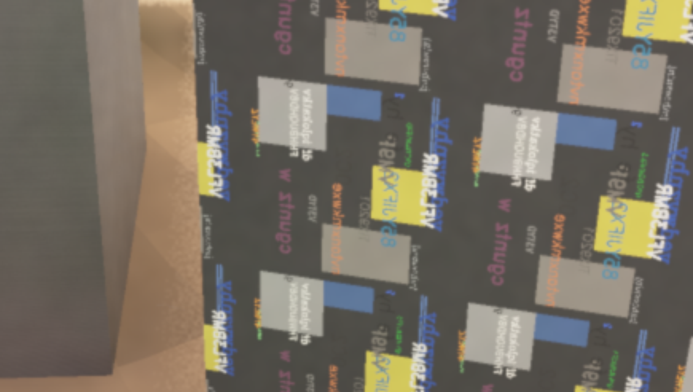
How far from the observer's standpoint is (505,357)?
391 millimetres

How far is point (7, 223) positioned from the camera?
45.6cm

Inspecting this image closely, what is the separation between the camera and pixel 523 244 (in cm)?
37.1

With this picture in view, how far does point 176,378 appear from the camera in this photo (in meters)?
0.49

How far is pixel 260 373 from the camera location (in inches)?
16.44

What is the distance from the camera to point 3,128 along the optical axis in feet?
1.44

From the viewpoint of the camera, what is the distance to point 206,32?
14.34 inches
